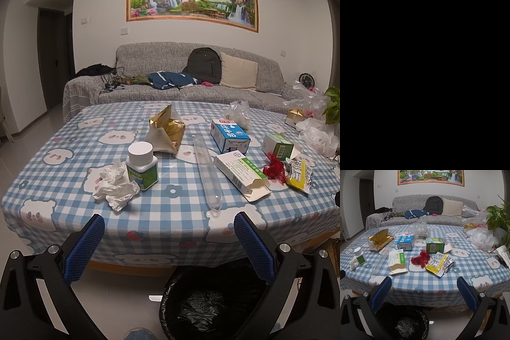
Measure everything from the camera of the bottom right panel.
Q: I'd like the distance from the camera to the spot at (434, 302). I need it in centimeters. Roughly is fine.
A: About 26 centimeters.
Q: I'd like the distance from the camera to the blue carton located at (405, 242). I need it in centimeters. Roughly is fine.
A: About 33 centimeters.
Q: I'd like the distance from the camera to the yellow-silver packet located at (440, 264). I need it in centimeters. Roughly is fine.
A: About 26 centimeters.
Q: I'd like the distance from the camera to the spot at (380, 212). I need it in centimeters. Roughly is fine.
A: About 117 centimeters.
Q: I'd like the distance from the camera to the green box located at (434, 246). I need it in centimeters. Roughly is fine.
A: About 32 centimeters.
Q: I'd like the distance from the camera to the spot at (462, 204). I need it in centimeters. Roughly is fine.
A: About 132 centimeters.
